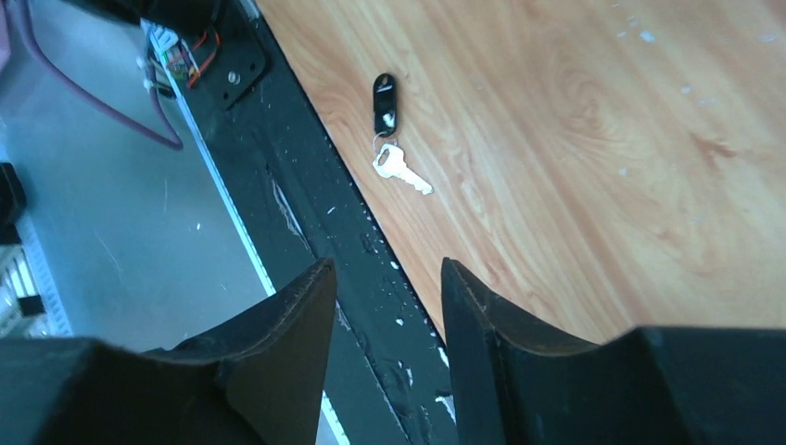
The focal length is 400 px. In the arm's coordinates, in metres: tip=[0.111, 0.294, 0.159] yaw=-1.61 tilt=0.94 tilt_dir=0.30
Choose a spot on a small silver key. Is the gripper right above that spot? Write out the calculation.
Small silver key: pixel (394, 169)
Where the gripper would land: (471, 243)
Gap right in the picture: about -0.059 m
Gap up in the picture: about 0.056 m
Picture right, in the arm's axes = (cos(yaw), sin(yaw)) = (cos(-1.61), sin(-1.61)) = (-0.039, -0.999)
Picture up, in the arm's axes = (-sin(yaw), cos(yaw)) = (0.999, -0.039)
Move = gap right * picture right + gap up * picture up = -0.059 * (-0.039, -0.999) + 0.056 * (0.999, -0.039) = (0.058, 0.057) m
Target = tip + move = (0.111, 0.294) + (0.058, 0.057) = (0.169, 0.351) m
Distance to move = sqrt(0.058^2 + 0.057^2) = 0.081 m
Lined up (within 0.02 m)? 0.081 >= 0.02, so no
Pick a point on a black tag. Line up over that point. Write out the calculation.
Black tag: pixel (386, 110)
Where the gripper would land: (471, 243)
Gap right in the picture: about -0.063 m
Gap up in the picture: about 0.100 m
Picture right, in the arm's axes = (cos(yaw), sin(yaw)) = (cos(-1.61), sin(-1.61)) = (-0.039, -0.999)
Picture up, in the arm's axes = (-sin(yaw), cos(yaw)) = (0.999, -0.039)
Move = gap right * picture right + gap up * picture up = -0.063 * (-0.039, -0.999) + 0.100 * (0.999, -0.039) = (0.102, 0.059) m
Target = tip + move = (0.111, 0.294) + (0.102, 0.059) = (0.213, 0.353) m
Distance to move = sqrt(0.102^2 + 0.059^2) = 0.118 m
Lined up to begin with (within 0.02 m)? 0.118 >= 0.02, so no
